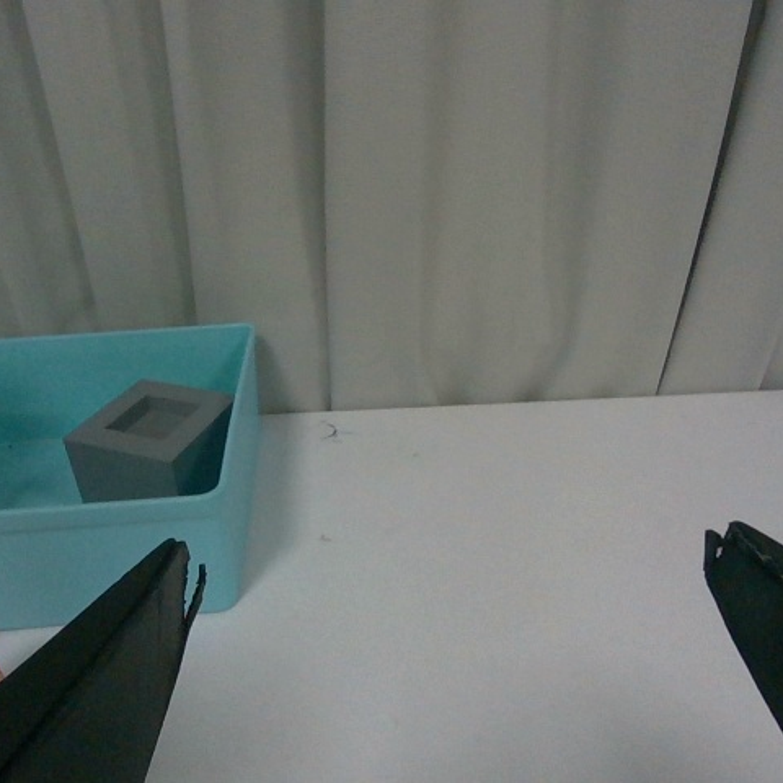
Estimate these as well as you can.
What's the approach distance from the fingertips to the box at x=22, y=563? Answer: Moving straight along its axis, the tool tip reaches the level of the box at x=22, y=563 after 19.9 centimetres.
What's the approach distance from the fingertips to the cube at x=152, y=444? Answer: Moving straight along its axis, the tool tip reaches the level of the cube at x=152, y=444 after 28.5 centimetres.
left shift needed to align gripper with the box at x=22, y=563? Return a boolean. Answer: True
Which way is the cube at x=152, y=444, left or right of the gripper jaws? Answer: For alignment with the cube at x=152, y=444, the direction of travel is left.
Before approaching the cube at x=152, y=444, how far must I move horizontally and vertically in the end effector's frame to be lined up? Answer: To center the cube at x=152, y=444 on the tool axis, the gripper moves 15.7 centimetres left and 17.5 centimetres down.
